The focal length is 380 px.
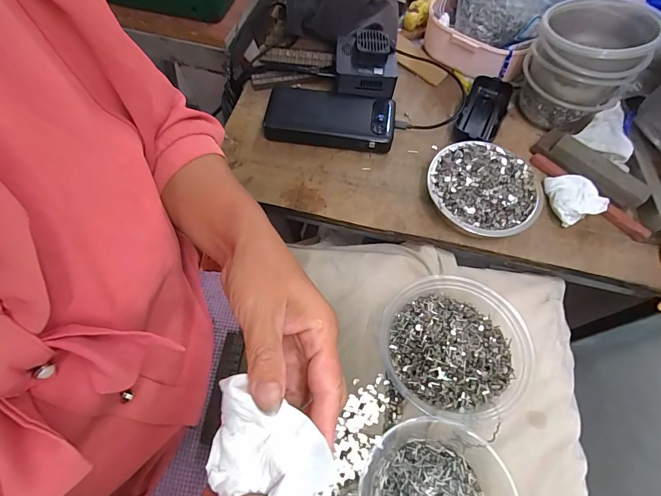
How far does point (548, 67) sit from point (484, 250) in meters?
0.216

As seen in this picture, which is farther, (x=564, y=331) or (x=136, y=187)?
(x=564, y=331)

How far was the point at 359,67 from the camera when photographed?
45.7 centimetres

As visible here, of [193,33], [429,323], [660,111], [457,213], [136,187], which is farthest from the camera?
[193,33]

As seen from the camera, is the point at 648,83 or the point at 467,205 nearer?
the point at 467,205

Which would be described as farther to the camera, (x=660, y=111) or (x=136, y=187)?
(x=660, y=111)

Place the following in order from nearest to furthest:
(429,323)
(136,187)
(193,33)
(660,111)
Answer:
(136,187) → (429,323) → (660,111) → (193,33)

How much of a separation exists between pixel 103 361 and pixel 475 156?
0.397 meters

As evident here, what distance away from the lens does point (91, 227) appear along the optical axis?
20.7cm

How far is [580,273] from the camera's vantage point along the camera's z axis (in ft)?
1.326

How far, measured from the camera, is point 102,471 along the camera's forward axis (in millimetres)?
272

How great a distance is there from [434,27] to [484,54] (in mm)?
77

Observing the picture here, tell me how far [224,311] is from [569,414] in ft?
1.179

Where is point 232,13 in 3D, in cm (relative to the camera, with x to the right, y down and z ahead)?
(-16.2, -38.7, 62.0)

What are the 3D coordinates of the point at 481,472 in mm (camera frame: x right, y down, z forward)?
(138, 204, 341)

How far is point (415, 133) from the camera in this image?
1.575 feet

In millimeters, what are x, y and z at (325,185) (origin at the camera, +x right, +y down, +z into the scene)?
(-6, -72, 435)

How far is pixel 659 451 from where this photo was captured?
488 millimetres

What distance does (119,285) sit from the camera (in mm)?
222

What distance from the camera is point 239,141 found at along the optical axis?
461 mm

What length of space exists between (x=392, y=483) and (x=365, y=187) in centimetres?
29.6

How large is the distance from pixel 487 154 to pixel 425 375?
253mm

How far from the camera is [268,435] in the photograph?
19.9 centimetres
